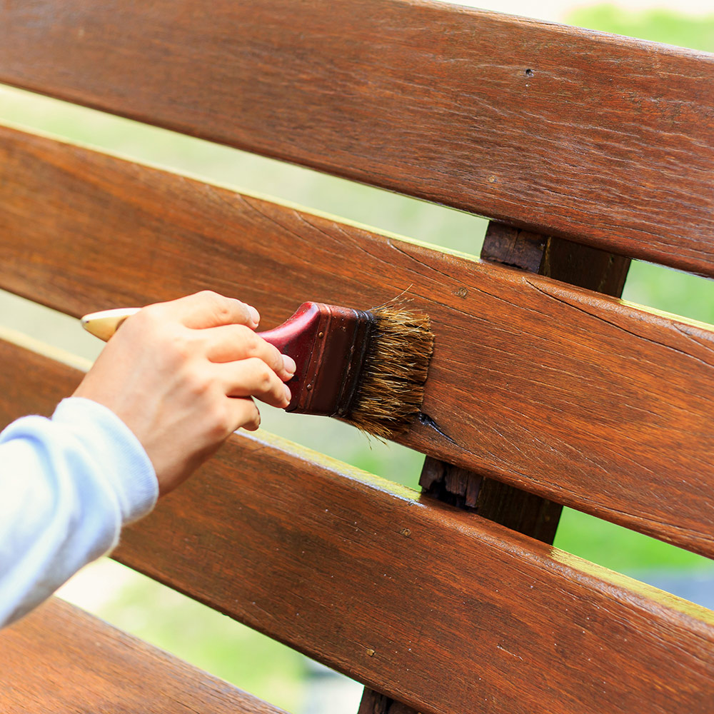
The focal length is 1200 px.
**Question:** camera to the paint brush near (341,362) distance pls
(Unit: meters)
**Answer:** 0.648 m

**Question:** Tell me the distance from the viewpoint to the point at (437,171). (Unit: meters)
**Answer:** 0.683 m

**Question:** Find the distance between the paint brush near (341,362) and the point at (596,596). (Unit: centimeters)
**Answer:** 18.1 cm

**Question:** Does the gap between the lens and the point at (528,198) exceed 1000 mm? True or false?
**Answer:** false

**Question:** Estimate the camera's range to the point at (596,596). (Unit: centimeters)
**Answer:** 62.3 cm

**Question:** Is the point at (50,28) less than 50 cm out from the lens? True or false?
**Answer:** false

